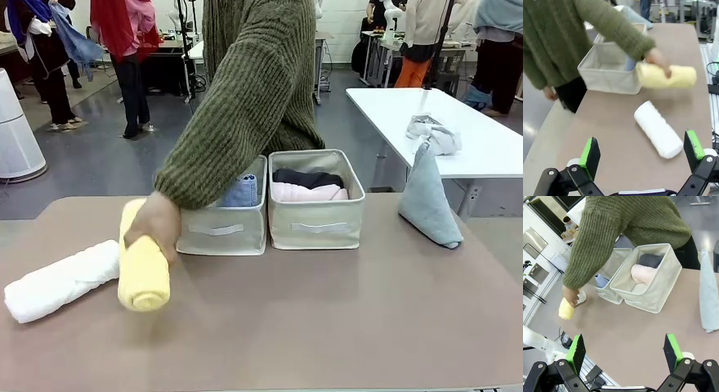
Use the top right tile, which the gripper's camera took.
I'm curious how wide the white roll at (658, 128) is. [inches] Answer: I'd say 3.2 in.
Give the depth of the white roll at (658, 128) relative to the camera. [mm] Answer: About 521 mm from the camera.
